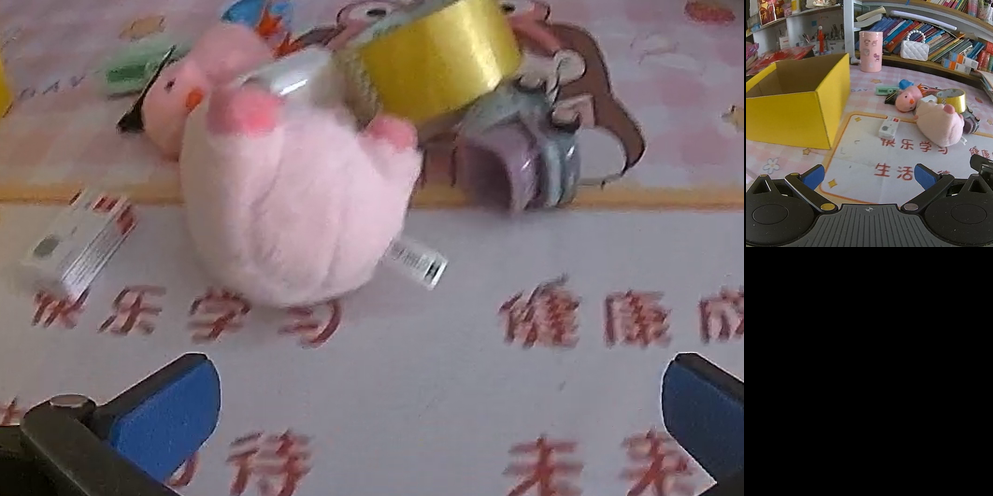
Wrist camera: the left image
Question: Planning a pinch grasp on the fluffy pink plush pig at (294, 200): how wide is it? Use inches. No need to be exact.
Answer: 3 inches

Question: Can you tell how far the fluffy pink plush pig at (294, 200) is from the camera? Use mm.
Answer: 222 millimeters

